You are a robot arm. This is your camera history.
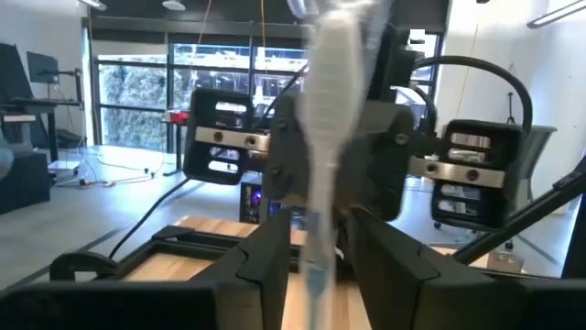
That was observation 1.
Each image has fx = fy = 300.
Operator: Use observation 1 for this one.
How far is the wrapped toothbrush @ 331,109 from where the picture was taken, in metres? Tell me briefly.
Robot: That's 0.09m.
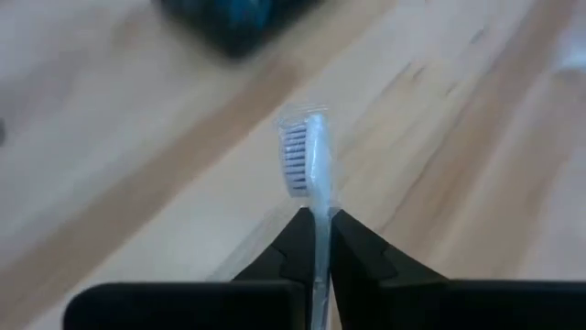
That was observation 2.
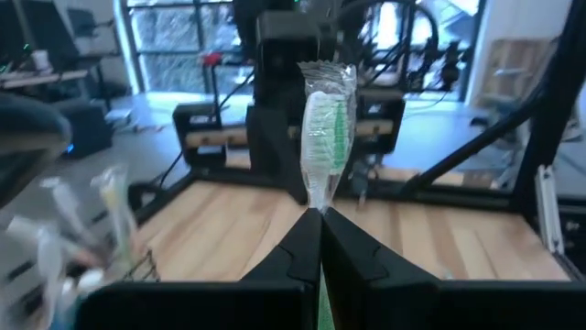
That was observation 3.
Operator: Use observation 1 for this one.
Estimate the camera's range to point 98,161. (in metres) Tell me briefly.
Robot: Estimated at 4.26m.
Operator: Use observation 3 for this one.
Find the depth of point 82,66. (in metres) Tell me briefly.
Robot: That's 3.36m.
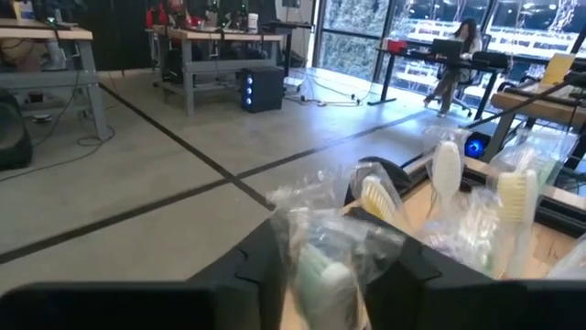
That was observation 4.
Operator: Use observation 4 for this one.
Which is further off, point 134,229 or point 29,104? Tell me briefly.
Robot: Point 29,104 is the farther one.
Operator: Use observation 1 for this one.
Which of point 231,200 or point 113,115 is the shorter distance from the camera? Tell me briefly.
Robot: Pretty sure it's point 231,200.
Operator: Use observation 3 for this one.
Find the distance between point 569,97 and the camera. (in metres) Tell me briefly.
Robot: It's about 0.47m away.
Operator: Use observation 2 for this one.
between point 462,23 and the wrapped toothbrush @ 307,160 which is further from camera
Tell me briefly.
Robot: Point 462,23, I'd say.
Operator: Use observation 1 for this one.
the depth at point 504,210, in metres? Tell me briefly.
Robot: Around 0.16m.
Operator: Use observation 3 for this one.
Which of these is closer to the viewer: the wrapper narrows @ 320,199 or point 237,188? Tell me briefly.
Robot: Closer: the wrapper narrows @ 320,199
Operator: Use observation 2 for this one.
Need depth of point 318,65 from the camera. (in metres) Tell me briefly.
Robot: It's 0.22m away.
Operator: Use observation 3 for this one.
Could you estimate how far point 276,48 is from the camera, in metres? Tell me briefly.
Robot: I'd say 0.22m.
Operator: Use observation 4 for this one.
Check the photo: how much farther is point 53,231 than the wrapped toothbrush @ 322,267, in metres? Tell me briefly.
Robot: Around 1.44m, I think.
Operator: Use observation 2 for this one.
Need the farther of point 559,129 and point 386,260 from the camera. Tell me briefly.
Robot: Point 559,129, it's more distant.
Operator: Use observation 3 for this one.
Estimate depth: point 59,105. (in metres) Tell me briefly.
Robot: About 3.09m from the camera.
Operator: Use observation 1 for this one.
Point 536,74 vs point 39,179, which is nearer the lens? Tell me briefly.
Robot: It looks like point 39,179 is nearer.
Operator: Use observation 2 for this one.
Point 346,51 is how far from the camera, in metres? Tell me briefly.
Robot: That's 0.23m.
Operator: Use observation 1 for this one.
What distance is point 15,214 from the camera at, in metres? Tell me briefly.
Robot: Around 2.61m.
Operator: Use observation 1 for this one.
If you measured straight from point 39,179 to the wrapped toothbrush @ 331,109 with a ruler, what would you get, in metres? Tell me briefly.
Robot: Somewhere around 3.76m.
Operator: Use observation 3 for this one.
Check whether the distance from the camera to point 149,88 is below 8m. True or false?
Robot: true
